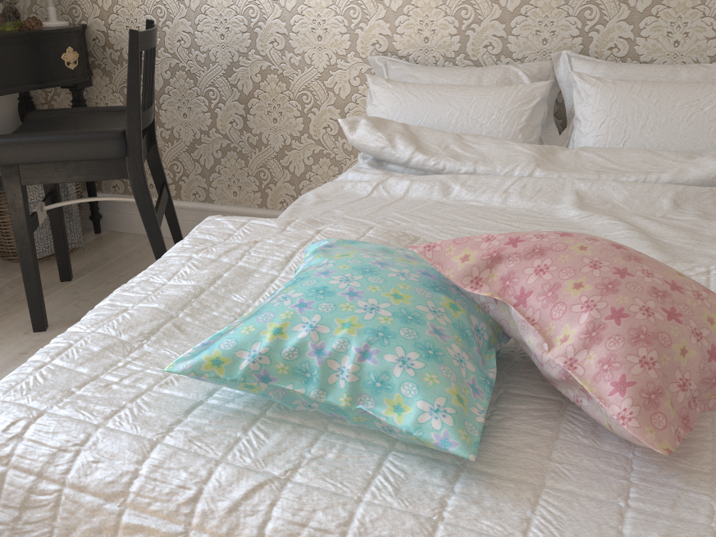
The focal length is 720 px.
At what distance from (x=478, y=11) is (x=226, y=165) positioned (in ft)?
3.57

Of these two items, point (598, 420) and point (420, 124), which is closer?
point (598, 420)

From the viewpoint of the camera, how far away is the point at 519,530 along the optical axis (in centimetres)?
69

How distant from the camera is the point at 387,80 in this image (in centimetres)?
210

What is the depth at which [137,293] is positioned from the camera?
1.16m

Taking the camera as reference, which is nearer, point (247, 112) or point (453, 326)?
point (453, 326)

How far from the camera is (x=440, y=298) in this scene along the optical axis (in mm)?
879

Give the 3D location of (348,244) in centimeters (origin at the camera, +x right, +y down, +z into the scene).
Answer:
(-1, -4, 106)

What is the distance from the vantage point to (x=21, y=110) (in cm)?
283

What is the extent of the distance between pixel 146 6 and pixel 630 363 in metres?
2.33

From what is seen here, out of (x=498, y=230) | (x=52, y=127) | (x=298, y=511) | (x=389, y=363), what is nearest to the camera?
(x=298, y=511)

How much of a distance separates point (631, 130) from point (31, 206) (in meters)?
1.99

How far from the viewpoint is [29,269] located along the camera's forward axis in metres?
2.10

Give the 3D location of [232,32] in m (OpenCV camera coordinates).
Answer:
(-0.44, -0.82, 2.48)

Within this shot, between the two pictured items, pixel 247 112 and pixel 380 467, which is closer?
pixel 380 467

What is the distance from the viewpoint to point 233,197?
108 inches

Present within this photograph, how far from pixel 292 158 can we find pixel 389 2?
655mm

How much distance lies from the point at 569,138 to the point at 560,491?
145 cm

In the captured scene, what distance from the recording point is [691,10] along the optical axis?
77.5 inches

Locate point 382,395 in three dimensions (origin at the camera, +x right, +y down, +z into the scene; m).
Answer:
(0.03, 0.14, 0.79)

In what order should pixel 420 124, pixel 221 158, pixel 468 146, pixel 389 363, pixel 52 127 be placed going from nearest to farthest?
pixel 389 363 < pixel 468 146 < pixel 420 124 < pixel 52 127 < pixel 221 158

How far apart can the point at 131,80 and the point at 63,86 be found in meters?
0.95

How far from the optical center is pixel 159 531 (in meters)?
0.77
